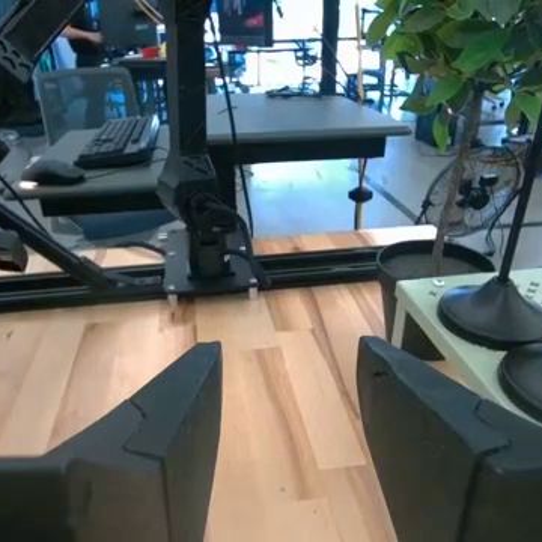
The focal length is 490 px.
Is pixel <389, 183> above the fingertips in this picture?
yes
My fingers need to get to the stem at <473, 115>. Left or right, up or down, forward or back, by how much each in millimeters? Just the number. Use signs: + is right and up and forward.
182, 37, 341
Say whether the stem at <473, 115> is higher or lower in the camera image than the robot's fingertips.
higher
